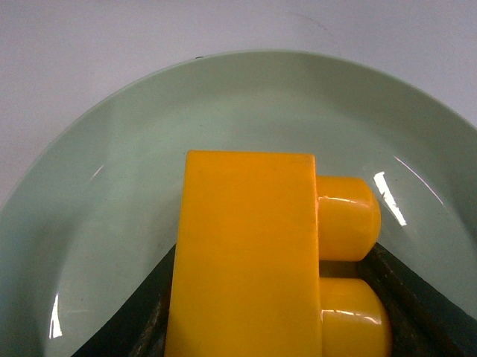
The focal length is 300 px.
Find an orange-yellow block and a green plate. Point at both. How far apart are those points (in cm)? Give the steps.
Orange-yellow block: pixel (246, 295), depth ~ 6.7 cm
Green plate: pixel (88, 221), depth ~ 11.0 cm
Difference across the image ~ 5.9 cm
Depth difference = 11.0 - 6.7 = 4.3 cm
Distance = sqrt(difference across the image**2 + depth difference**2) = sqrt(5.9**2 + 4.3**2) = 7.3 cm
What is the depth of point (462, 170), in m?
0.107
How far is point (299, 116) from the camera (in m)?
0.121
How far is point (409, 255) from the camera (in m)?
0.107
